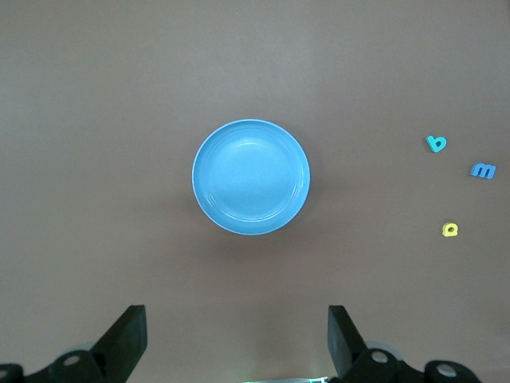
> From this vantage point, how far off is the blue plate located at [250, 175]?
54cm, roughly.
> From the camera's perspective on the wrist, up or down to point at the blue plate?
Shift up.
